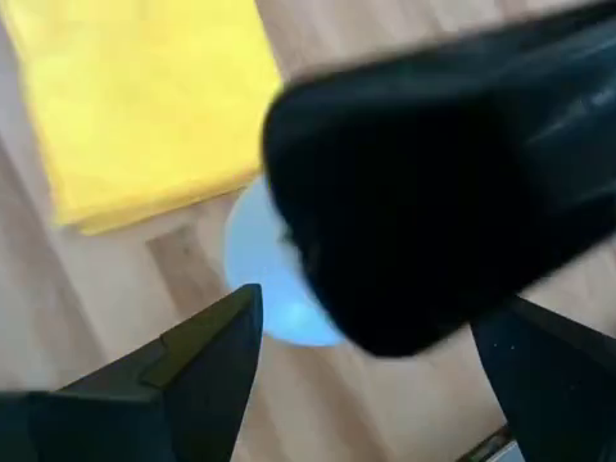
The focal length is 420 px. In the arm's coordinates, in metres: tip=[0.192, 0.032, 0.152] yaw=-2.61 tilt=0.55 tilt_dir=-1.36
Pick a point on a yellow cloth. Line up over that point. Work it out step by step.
Yellow cloth: pixel (150, 78)
Spot straight below the gripper: (301, 301)
Error right in the picture ≈ -0.098 m
Error up in the picture ≈ 0.134 m
Picture right, in the arm's axes = (cos(yaw), sin(yaw)) = (cos(-2.61), sin(-2.61)) = (-0.862, -0.507)
Picture up, in the arm's axes = (-sin(yaw), cos(yaw)) = (0.507, -0.862)
Move = error right * picture right + error up * picture up = -0.098 * (-0.862, -0.507) + 0.134 * (0.507, -0.862) = (0.152, -0.066) m
Goal = tip + move = (0.192, 0.032) + (0.152, -0.066) = (0.344, -0.034) m
Length of the move = sqrt(0.152^2 + (-0.066)^2) = 0.166 m
Lined up before moving (within 0.02 m)? 0.166 >= 0.02, so no
